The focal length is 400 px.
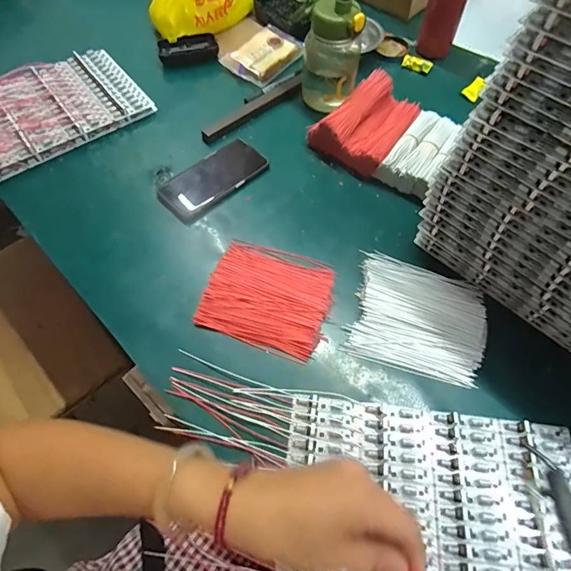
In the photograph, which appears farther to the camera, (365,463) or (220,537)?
(365,463)

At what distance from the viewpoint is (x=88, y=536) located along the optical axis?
863 mm

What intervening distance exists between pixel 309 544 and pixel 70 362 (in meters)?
0.536

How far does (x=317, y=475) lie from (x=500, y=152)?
1.139ft

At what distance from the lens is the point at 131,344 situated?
49.0 cm

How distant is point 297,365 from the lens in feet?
1.541

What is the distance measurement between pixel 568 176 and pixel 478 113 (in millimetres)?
99

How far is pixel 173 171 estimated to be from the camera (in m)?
0.609

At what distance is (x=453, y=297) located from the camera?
50.2 cm

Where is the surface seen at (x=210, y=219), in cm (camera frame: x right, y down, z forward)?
(-10.7, -9.4, 57.2)

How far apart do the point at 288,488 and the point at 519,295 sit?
37.2 centimetres

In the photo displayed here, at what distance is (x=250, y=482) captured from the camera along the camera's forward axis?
26.6cm

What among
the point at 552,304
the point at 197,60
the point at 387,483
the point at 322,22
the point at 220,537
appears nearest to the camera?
the point at 220,537

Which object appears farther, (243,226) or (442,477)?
(243,226)

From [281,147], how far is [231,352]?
345 mm

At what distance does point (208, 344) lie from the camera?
478 millimetres

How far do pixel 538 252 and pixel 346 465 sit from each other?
12.81 inches

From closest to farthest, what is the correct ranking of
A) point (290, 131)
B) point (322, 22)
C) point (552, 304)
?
point (552, 304)
point (322, 22)
point (290, 131)

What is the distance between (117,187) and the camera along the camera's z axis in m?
0.585

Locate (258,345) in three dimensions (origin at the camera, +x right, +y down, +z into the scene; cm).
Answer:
(-3.2, 7.1, 47.8)

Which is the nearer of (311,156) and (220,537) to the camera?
(220,537)

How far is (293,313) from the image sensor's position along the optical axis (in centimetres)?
48.3

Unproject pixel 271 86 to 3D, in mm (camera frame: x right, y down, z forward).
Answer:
(-25, -343, 695)
